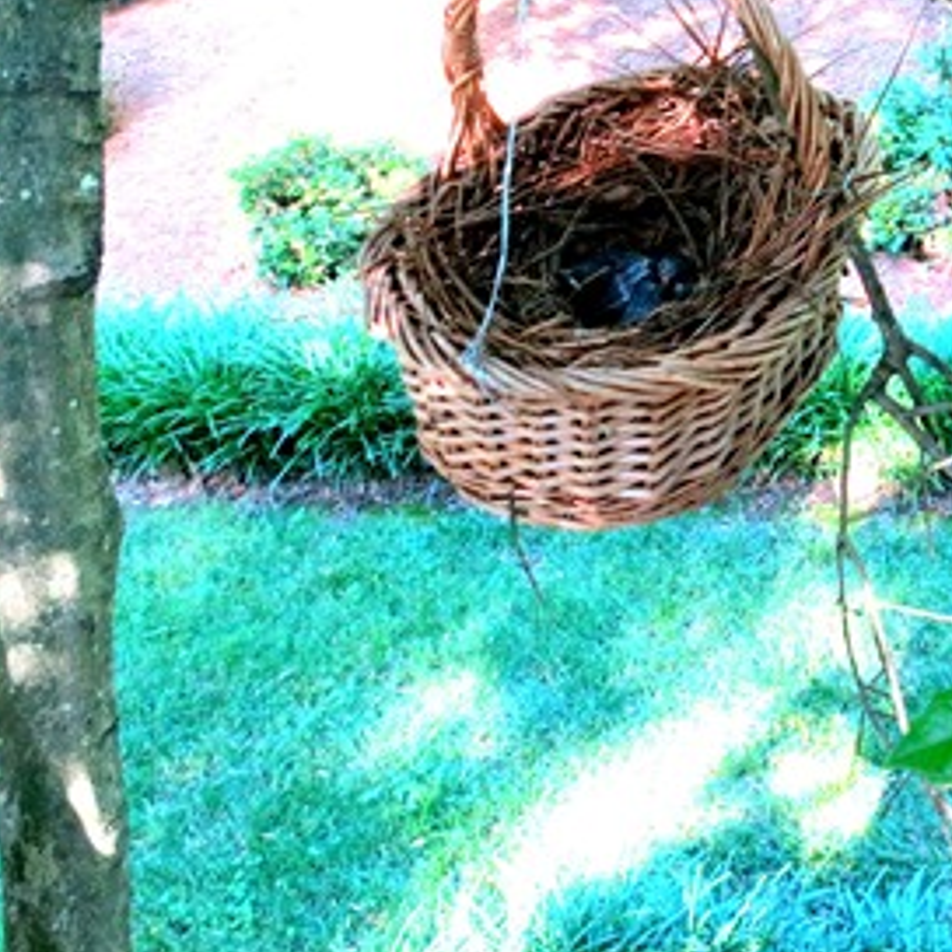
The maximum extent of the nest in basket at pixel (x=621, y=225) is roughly 0.3 m.
